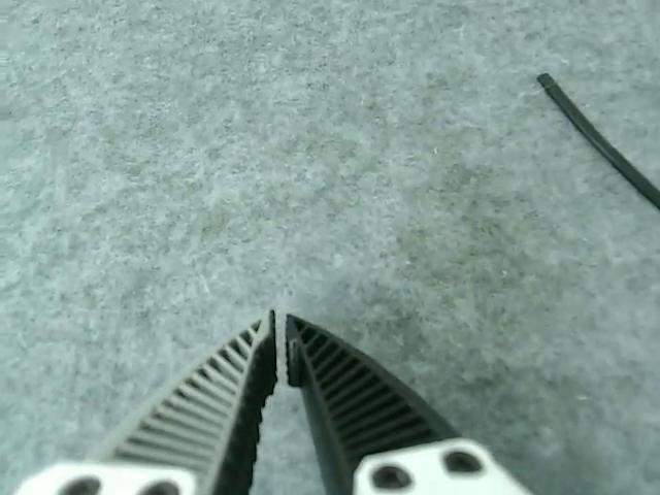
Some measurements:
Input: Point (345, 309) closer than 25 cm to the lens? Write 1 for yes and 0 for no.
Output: 1
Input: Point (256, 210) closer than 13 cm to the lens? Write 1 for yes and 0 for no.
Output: 0
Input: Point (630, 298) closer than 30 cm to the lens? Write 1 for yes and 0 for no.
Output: 1
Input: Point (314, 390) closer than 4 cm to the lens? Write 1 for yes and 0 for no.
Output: 0
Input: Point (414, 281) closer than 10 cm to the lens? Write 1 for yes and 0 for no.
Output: 0
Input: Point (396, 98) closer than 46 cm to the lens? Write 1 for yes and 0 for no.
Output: 1
